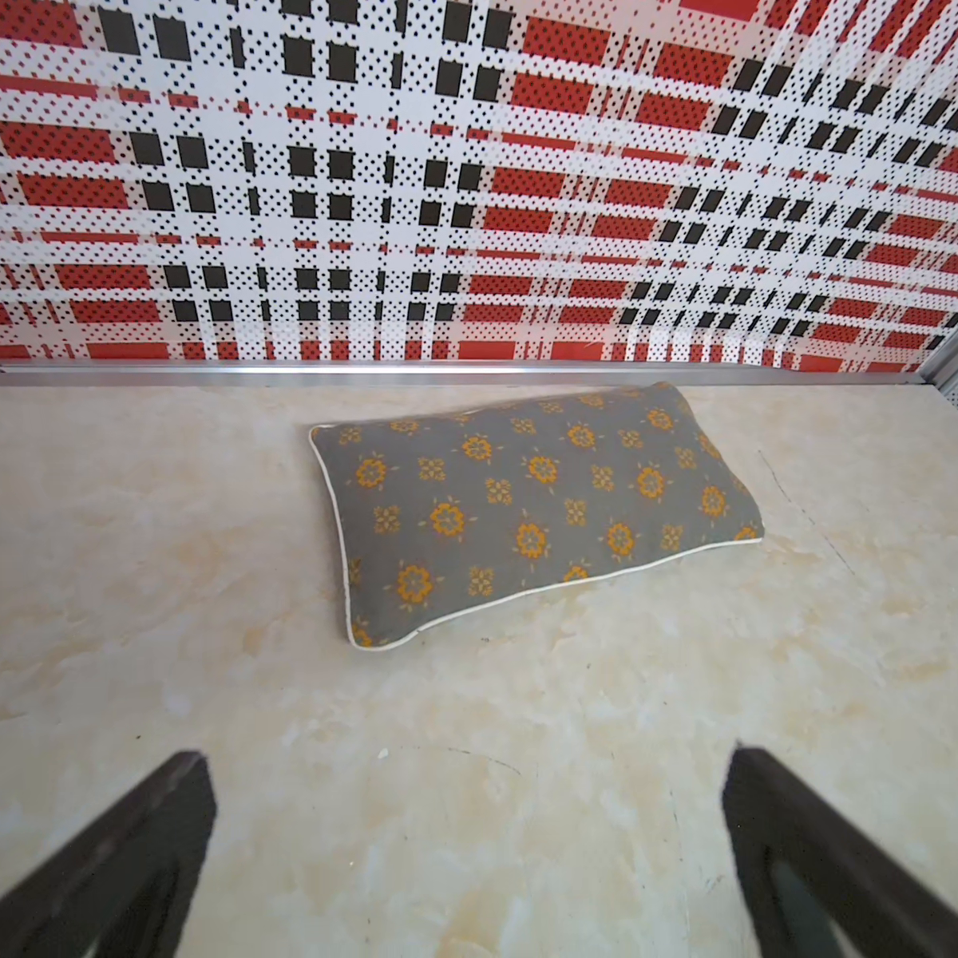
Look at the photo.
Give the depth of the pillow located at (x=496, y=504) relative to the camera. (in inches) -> 15.4 in
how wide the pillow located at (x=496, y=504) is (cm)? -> 15.1 cm
